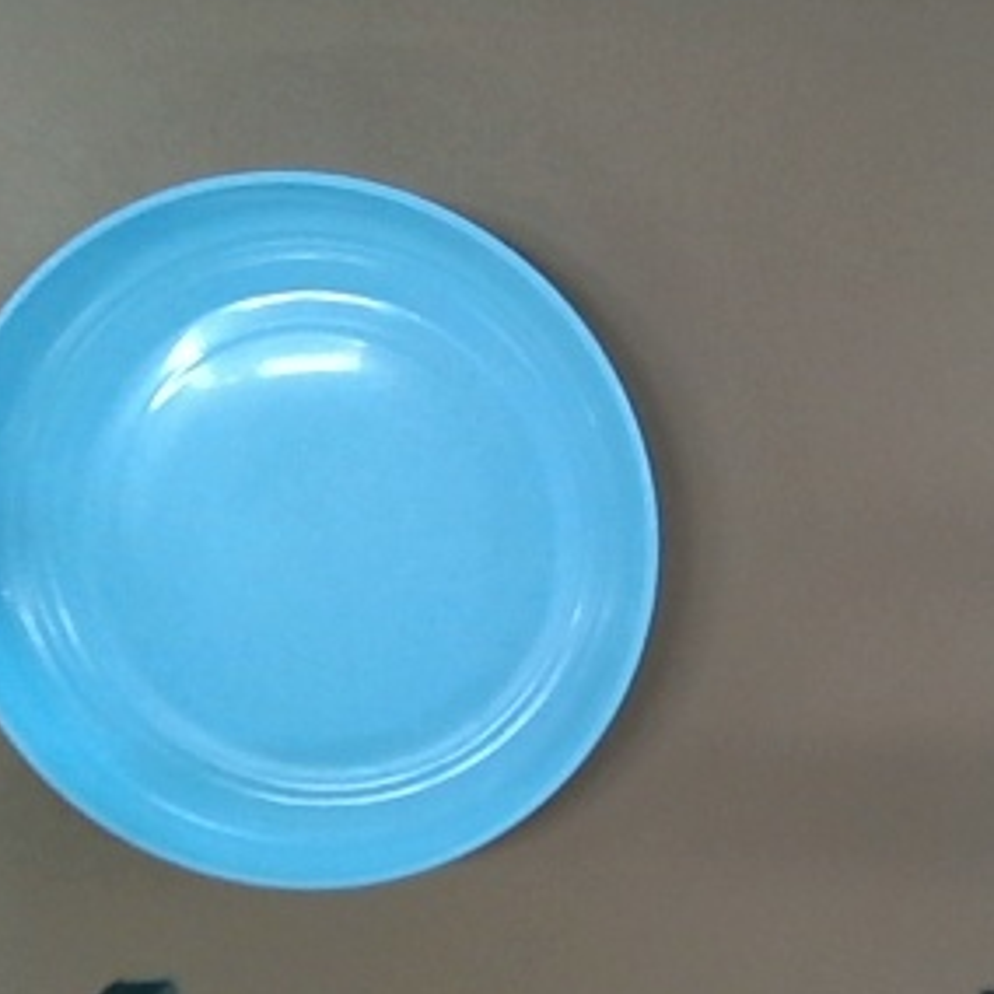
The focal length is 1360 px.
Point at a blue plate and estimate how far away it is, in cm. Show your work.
Location: (295, 498)
Edge pixels: (295, 176), (295, 883)
Span in the image = 883 - 176 = 707 px
True span ≈ 20.0 cm
Distance from the camera = focal length × true span / span in the image = 1360 × 20.0 / 707 = 38.5 cm
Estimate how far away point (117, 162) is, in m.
0.381
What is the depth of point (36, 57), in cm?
37.7
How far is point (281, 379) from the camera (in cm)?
38.4
